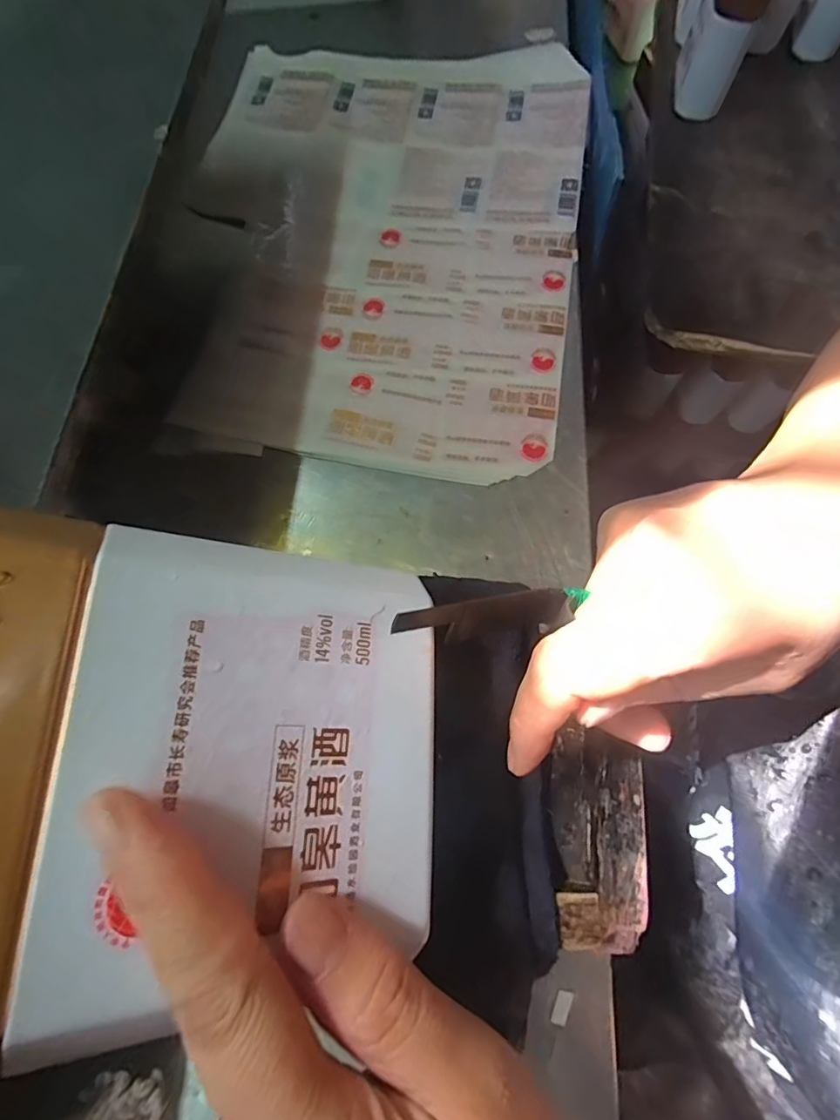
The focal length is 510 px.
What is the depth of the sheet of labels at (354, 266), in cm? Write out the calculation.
Endpoints: (379, 58), (379, 469)
Physical span: about 31.2 cm
Span in the image = 469 - 58 = 411 px
Distance from the camera = focal length * physical span / span in the image = 510 * 31.2 / 411 = 38.7 cm
